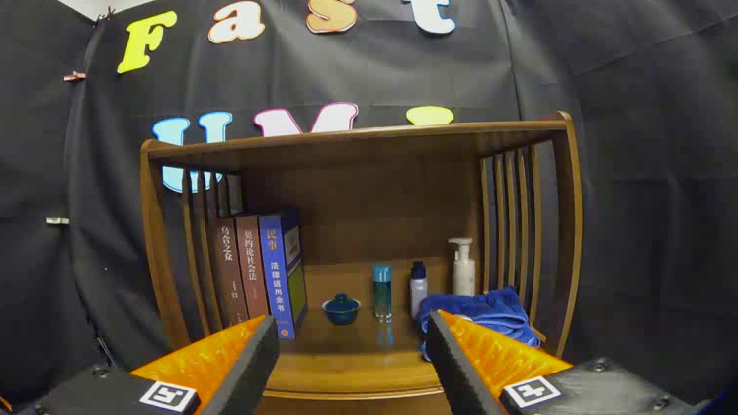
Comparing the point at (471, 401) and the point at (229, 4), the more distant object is the point at (229, 4).
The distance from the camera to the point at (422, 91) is 46.7 in.
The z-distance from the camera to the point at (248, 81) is 44.6 in.
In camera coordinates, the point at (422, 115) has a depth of 46.1 in.
